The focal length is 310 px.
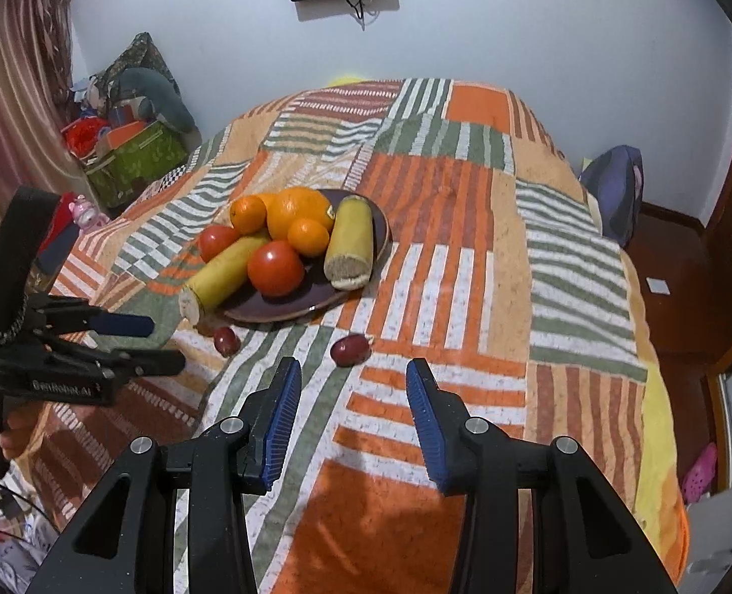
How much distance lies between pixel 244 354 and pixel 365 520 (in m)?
0.157

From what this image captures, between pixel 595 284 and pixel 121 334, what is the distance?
1.364ft

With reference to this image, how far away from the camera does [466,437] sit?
72 millimetres

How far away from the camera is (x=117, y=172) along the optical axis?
106.2cm

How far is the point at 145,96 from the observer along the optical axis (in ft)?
3.331

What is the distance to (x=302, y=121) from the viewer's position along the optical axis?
19.11 inches

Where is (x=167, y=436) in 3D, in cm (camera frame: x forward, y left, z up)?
(18.2, 14.8, -10.6)

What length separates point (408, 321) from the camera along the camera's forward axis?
234 millimetres

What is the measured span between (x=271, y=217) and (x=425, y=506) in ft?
0.861

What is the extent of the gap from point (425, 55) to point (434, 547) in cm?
138.3

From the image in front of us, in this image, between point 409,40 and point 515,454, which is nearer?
point 515,454

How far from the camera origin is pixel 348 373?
21.0 cm

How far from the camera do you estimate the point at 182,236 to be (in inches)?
14.85

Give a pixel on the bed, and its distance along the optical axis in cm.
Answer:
[460,200], 34.7 cm

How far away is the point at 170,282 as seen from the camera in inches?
12.40

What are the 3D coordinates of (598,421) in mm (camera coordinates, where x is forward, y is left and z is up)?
(161, -165, -88)

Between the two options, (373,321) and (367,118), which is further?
(367,118)

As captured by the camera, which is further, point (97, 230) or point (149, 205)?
point (149, 205)
